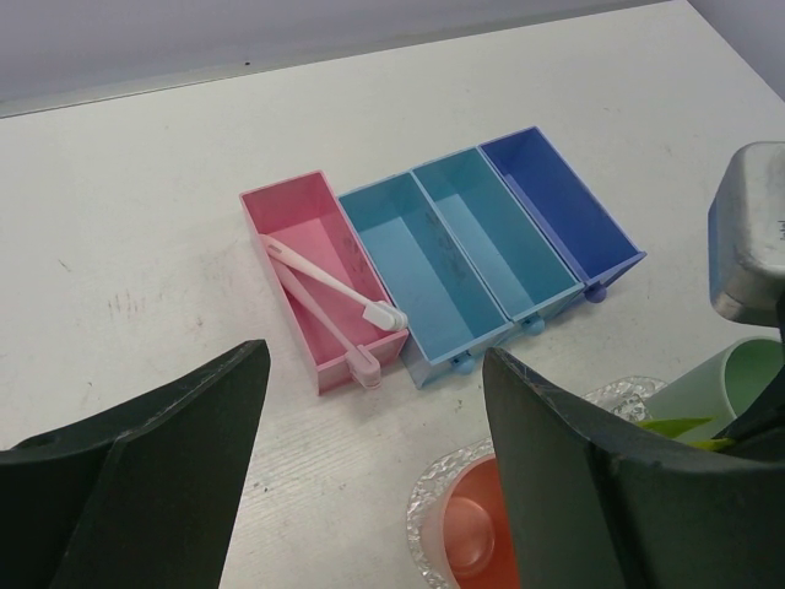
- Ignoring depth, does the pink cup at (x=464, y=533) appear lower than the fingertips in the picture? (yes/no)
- Yes.
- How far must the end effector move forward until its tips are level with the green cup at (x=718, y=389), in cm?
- The green cup at (x=718, y=389) is 7.5 centimeters ahead.
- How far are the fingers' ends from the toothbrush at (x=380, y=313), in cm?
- I estimate 20.3 centimeters.
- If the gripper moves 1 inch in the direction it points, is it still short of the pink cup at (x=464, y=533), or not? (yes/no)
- no
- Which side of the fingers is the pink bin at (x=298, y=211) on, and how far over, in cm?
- Should be 8.5 centimeters to the left.
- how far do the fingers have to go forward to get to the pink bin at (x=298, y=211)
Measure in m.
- Approximately 0.268 meters.
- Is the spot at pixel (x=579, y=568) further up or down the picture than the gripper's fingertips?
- In the picture, the spot at pixel (x=579, y=568) appears further down.
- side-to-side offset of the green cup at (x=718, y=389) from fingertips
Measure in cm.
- Probably 22.0 centimeters to the right.
